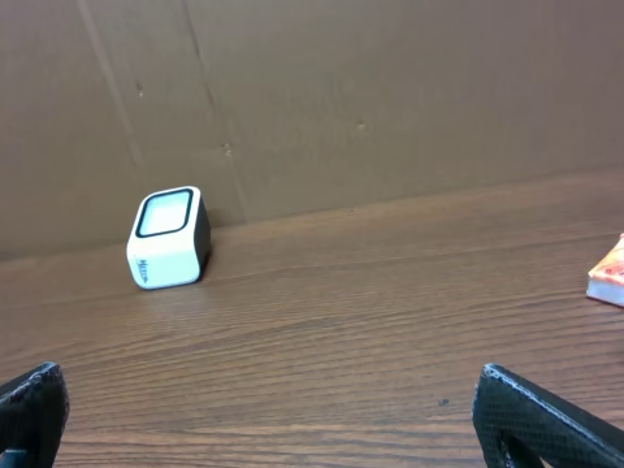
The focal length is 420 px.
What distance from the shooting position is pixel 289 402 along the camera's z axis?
328 millimetres

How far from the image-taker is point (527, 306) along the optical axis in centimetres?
38.1

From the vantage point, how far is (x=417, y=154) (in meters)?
0.602

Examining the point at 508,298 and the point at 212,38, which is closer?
the point at 508,298

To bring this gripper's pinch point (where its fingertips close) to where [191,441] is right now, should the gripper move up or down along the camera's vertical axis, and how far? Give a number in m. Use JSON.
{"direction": "down", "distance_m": 0.121}

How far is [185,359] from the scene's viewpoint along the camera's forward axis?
39.2 cm

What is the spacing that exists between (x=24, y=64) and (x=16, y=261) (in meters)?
0.344

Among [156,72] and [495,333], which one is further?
[156,72]

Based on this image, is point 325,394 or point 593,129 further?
point 593,129

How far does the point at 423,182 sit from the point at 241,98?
28.3cm

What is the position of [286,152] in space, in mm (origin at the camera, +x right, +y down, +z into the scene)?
(-38, -117, 609)

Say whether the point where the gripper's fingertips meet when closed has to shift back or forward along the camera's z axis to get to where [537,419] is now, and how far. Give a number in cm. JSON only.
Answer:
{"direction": "back", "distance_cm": 1.7}

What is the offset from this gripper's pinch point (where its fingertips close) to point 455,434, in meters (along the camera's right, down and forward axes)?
(0.102, 0.096, 0.189)

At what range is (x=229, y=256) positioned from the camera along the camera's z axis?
56.4 cm

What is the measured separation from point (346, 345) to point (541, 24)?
448mm

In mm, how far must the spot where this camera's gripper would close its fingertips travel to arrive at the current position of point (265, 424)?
245

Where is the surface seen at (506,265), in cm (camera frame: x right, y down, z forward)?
(19.1, 3.2, 43.9)

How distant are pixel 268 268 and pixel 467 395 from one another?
10.88 inches

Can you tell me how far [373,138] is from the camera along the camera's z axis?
59.4 centimetres

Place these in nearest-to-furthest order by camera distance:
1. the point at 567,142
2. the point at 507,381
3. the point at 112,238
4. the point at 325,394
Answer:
the point at 507,381 < the point at 325,394 < the point at 567,142 < the point at 112,238

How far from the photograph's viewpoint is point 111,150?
24.45 inches

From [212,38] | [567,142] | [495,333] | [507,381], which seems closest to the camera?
[507,381]

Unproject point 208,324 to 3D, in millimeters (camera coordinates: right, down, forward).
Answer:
(-110, 95, 437)

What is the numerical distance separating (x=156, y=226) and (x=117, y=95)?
0.219 m

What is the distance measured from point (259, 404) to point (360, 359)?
91mm

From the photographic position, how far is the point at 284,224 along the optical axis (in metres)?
0.628

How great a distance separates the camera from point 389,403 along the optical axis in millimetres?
312
